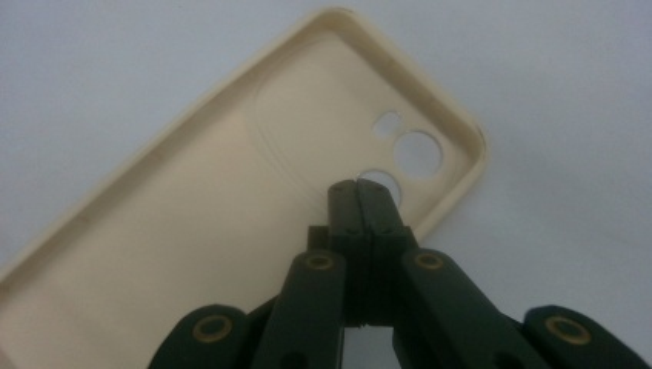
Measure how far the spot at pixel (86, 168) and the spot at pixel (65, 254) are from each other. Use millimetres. 31 millimeters.
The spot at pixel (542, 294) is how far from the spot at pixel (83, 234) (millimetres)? 157 millimeters.
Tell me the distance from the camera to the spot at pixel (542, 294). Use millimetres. 110 millimeters.
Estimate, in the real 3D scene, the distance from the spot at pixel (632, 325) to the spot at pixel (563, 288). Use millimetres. 23 millimeters.
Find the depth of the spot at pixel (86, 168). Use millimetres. 120 millimeters.
